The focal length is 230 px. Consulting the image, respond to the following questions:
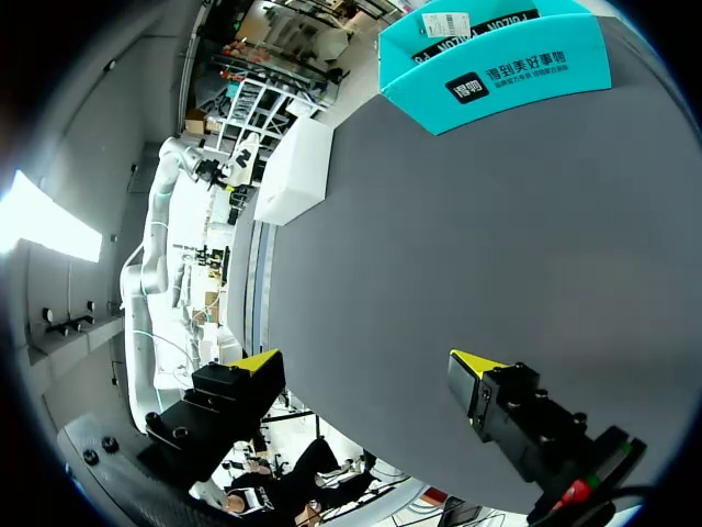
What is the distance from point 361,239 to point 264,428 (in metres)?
4.95

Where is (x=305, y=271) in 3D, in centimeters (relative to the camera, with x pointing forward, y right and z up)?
(74.2, -20.1, -0.5)

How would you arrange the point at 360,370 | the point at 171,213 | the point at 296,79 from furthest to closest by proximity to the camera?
1. the point at 171,213
2. the point at 296,79
3. the point at 360,370

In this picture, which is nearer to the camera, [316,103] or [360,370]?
[360,370]

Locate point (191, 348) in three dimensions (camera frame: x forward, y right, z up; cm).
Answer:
(142.7, -145.9, -65.2)

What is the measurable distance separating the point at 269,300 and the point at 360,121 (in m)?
0.86

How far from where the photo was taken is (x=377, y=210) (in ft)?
1.65

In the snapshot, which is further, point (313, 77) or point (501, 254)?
point (313, 77)

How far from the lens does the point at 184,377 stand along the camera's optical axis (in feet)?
4.50

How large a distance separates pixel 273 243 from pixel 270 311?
0.33 meters

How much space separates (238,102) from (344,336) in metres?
3.96

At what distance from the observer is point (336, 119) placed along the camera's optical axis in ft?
8.29

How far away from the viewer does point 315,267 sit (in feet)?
2.28

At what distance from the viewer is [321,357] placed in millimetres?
613

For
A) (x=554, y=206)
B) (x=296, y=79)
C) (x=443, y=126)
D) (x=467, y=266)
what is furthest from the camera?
(x=296, y=79)

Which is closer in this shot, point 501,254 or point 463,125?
point 501,254

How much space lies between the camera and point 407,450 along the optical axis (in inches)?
13.75

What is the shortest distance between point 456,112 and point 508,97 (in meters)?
0.10

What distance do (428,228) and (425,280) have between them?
0.299 ft

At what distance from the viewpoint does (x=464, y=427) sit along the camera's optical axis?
0.921ft

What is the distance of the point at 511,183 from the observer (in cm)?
27.7

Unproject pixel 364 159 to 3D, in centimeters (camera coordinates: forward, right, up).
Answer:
(56.7, -0.5, 29.6)

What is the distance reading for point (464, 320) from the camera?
1.054 ft
